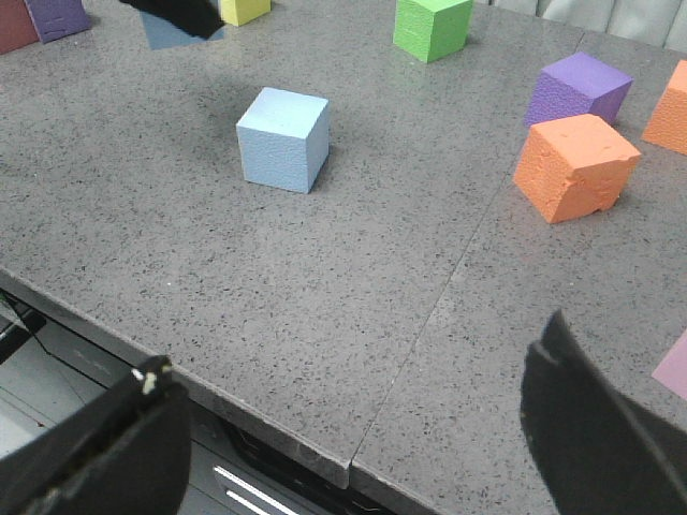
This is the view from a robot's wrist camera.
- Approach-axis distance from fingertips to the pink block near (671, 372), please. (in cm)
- ~19.0 cm.
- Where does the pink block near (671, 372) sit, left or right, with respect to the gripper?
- Right.
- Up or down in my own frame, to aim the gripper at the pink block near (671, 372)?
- Down.
